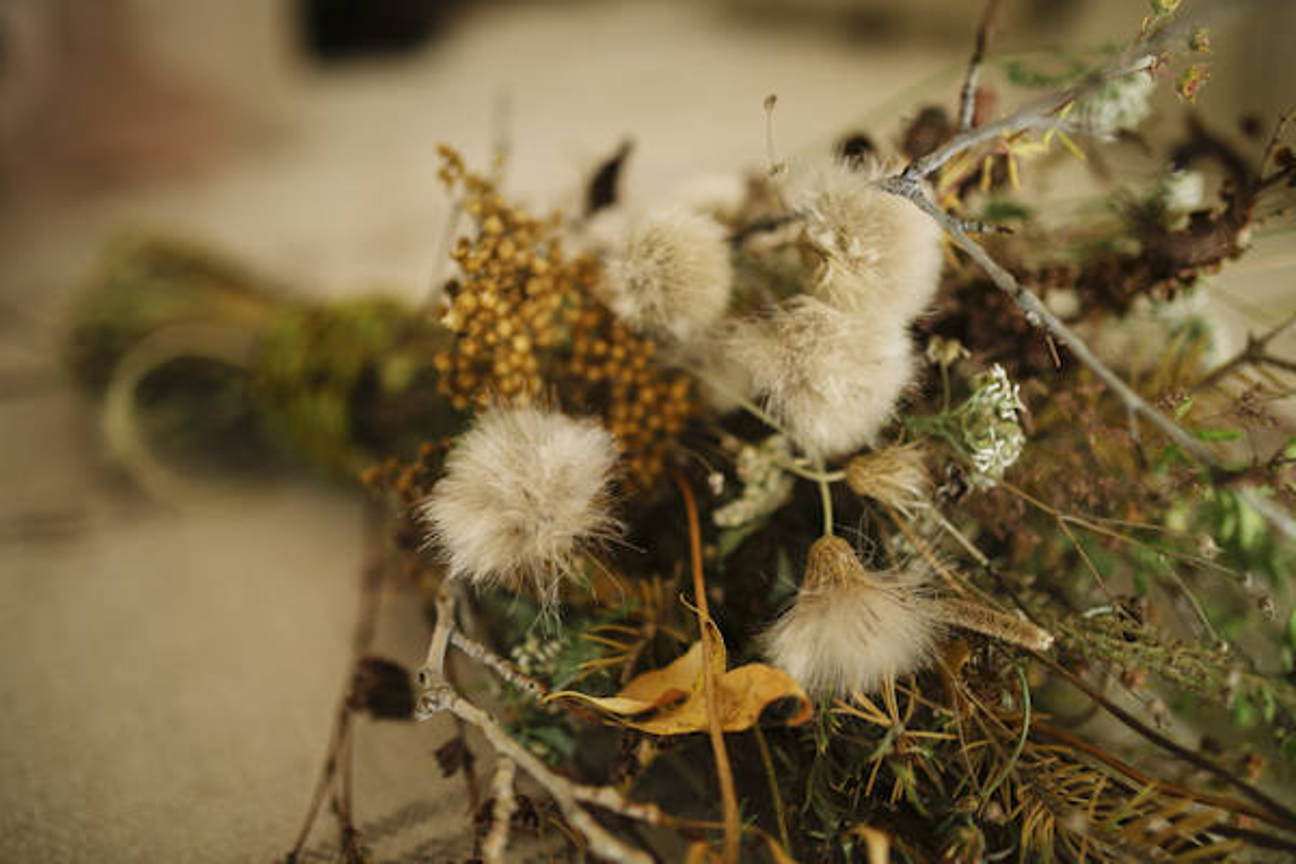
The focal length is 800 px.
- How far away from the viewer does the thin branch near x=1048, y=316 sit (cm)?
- 12.0 cm
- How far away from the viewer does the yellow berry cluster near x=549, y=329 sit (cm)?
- 15.3 cm
